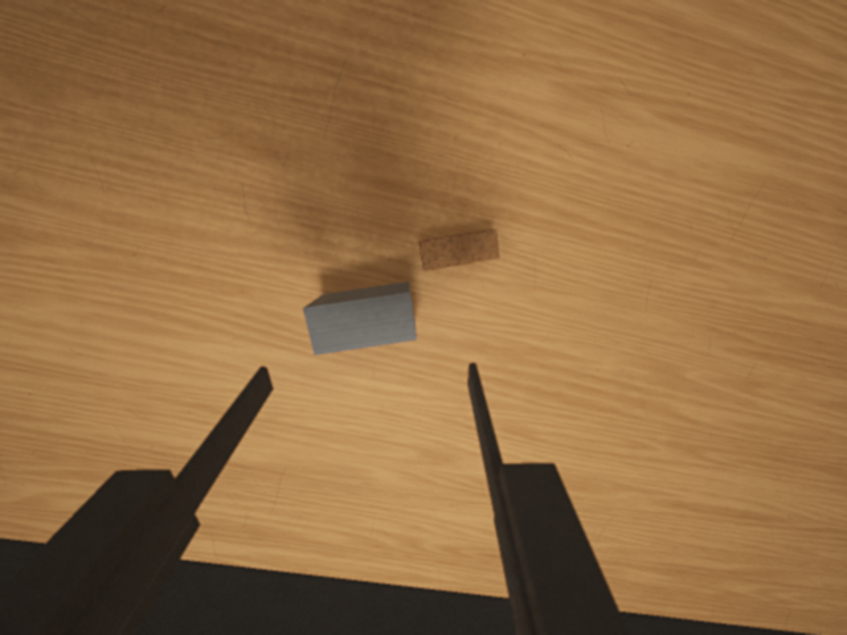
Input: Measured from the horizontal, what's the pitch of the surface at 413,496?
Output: 0 degrees
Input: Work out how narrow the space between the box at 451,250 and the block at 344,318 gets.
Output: 1.4 cm
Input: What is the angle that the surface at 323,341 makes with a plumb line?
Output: 90 degrees
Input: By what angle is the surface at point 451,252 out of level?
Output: 0 degrees
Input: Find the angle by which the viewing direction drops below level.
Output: 75 degrees
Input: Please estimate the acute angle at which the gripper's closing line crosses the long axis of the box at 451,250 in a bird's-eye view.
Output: 8 degrees
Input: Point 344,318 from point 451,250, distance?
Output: 8.6 cm
